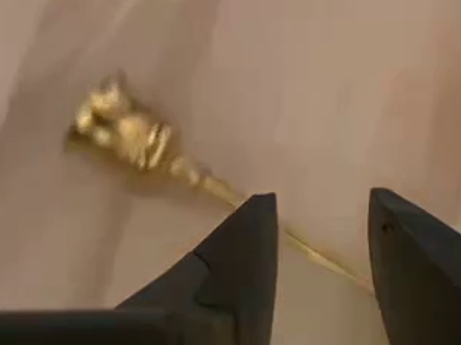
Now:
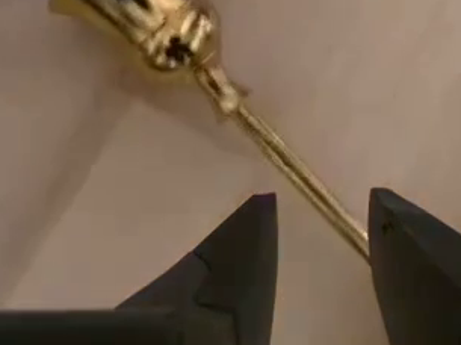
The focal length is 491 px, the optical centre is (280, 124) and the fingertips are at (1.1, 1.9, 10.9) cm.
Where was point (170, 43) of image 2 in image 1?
[145, 151]
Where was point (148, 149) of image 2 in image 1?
[155, 230]
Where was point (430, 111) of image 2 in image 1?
[366, 145]
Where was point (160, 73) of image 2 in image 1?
[148, 174]
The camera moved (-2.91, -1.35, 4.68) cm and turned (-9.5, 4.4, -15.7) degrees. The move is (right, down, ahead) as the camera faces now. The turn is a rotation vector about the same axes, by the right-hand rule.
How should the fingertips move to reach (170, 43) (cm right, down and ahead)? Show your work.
In image 1: (145, 151)
Lens distortion: small
With the camera's turn undone = (145, 151) rotated by (9.5, -4.4, 15.7) degrees = (111, 26)
Parallax in x = 111 - 170 = -59 px
Pixels from centre = 111 - 280 = -169 px
Depth = (focal length · move right - pixels from centre · move ahead) / parallax = (491 · (-2.91) - (-169) · 4.68) / (-59) = (-1428.81 - (-790.92)) / (-59) = -637.89 / (-59) = 10.8 cm
Right of the camera = (x - centre x) · depth / focal length = (170 - 280) · 10.8 / 491 = -2.4 cm
Down from the camera = (y - centre y) · depth / focal length = (43 - 124) · 10.8 / 491 = -1.8 cm
Offset = (right, down, depth) - fingertips = (-2.4, -1.8, 10.8) - (1.1, 1.9, 10.9) = (-3.5, -3.7, -0.1) cm
Would the fingertips close on that exact spot? no
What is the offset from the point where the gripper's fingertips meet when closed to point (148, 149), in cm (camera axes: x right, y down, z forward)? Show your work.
In image 1: (155, 230)
Lens distortion: small
With the camera's turn undone = (155, 230) rotated by (9.5, -4.4, 15.7) degrees = (103, 107)
Parallax in x = 103 - 148 = -45 px
Pixels from centre = 103 - 280 = -177 px
Depth = (focal length · move right - pixels from centre · move ahead) / parallax = (491 · (-2.91) - (-177) · 4.68) / (-45) = (-1428.81 - (-828.36)) / (-45) = -600.45 / (-45) = 13.3 cm
Right of the camera = (x - centre x) · depth / focal length = (148 - 280) · 13.3 / 491 = -3.6 cm
Down from the camera = (y - centre y) · depth / focal length = (149 - 124) · 13.3 / 491 = 0.7 cm
Offset = (right, down, depth) - fingertips = (-3.6, 0.7, 13.3) - (1.1, 1.9, 10.9) = (-4.7, -1.2, 2.4) cm
Would the fingertips close on that exact spot? no
